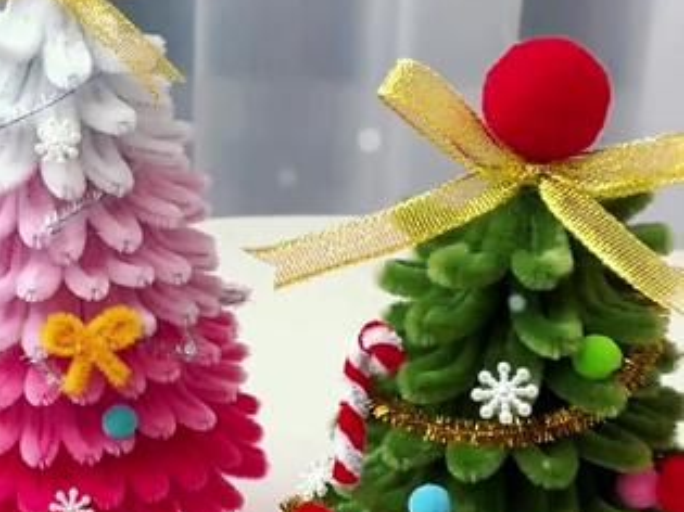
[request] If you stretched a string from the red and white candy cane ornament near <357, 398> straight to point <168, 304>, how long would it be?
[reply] 5.0 in
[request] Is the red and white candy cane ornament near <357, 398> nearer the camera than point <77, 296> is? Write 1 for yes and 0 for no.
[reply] 1
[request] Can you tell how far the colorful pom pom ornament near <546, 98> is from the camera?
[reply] 22.9 in
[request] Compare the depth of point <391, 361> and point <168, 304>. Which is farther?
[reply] Point <168, 304>
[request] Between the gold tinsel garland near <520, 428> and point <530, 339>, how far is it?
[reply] 0.9 in
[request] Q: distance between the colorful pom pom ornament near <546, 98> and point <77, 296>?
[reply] 7.4 in
